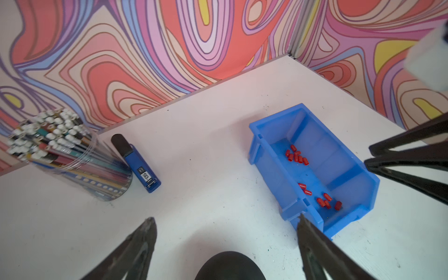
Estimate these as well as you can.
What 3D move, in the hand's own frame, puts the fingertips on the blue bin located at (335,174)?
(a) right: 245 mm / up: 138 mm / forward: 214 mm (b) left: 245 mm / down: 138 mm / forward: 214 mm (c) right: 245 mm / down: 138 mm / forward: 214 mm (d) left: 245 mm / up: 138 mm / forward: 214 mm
c
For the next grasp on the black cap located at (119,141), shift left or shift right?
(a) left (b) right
a
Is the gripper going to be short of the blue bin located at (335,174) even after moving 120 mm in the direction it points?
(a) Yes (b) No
a
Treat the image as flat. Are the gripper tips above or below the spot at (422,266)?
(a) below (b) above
b
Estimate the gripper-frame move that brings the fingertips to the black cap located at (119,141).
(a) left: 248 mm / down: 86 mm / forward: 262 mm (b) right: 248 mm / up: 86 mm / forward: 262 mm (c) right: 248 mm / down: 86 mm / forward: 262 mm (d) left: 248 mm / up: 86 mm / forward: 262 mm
a
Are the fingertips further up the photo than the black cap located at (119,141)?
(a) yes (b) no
b
